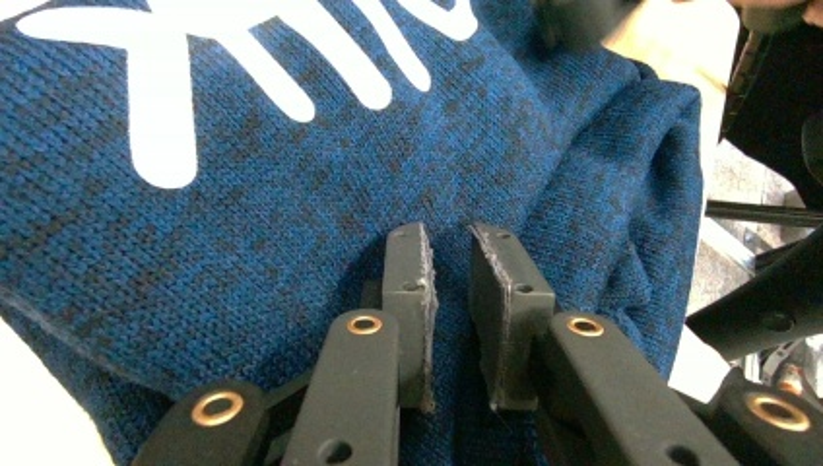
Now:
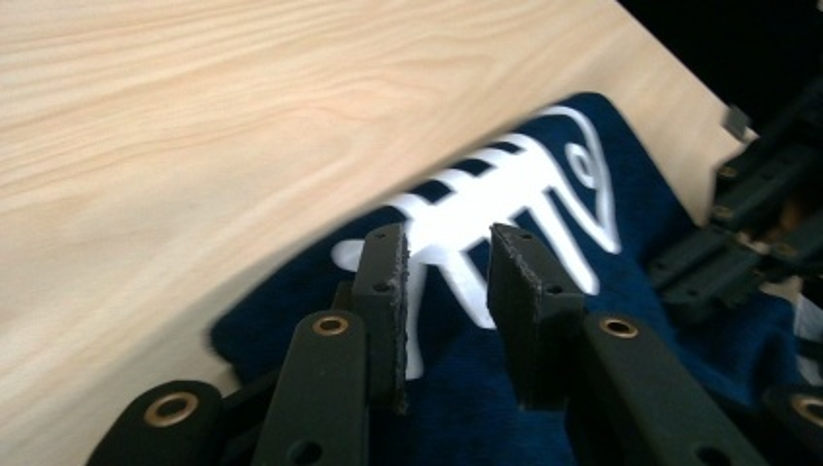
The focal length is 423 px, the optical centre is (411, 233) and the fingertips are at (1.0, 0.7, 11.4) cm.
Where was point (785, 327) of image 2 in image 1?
[689, 118]
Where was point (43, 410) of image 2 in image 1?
out of view
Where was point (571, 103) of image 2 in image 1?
out of view
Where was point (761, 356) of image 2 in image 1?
[661, 143]
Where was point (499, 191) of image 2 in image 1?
out of view
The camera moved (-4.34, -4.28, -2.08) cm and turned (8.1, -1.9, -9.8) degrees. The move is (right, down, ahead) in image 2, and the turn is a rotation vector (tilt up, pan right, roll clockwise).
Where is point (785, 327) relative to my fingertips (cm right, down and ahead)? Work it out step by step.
In image 1: (689, 118)
Lens distortion: small
With the camera's turn undone = (689, 118) rotated by (-8.1, 1.9, 9.8) degrees = (714, 228)
Disparity in y = 228 − 327 = -99 px
Pixels from centre = 228 − 233 = -5 px
Depth = (focal length × move down − pixels from centre × move ahead) / disparity = (423 × (-4.28) − (-5) × (-2.08)) / (-99) = (-1810.44 − 10.4) / (-99) = -1820.84 / (-99) = 18.4 cm
Right of the camera = (x − centre x) × depth / focal length = (785 − 411) × 18.4 / 423 = 16.3 cm
Down from the camera = (y − centre y) × depth / focal length = (327 − 233) × 18.4 / 423 = 4.1 cm
Offset = (right, down, depth) − fingertips = (16.3, 4.1, 18.4) − (1.0, 0.7, 11.4) = (15.3, 3.4, 7.0) cm
Between the fingers? no
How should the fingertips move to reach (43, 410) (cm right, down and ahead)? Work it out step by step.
In image 1: out of view, so can't triangulate
Depth ≈ 10.1 cm
Right of the camera = (x − centre x) × depth / focal length = (43 − 411) × 10.1 / 423 = -8.8 cm
Down from the camera = (y − centre y) × depth / focal length = (410 − 233) × 10.1 / 423 = 4.2 cm
Offset = (right, down, depth) − fingertips = (-8.8, 4.2, 10.1) − (1.0, 0.7, 11.4) = (-9.8, 3.5, -1.3) cm
Between the fingers? no
